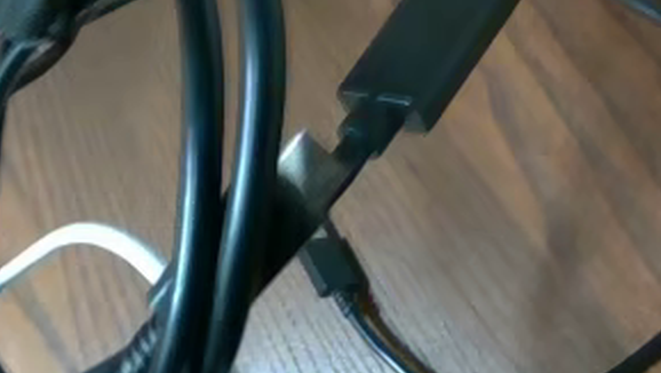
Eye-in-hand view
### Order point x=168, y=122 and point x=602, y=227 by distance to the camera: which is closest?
point x=602, y=227

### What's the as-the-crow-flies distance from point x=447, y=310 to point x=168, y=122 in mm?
158mm

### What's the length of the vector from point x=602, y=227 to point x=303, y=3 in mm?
154mm

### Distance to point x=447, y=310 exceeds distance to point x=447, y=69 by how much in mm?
123mm

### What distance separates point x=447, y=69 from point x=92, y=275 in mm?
244mm

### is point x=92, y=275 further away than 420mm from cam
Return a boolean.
false

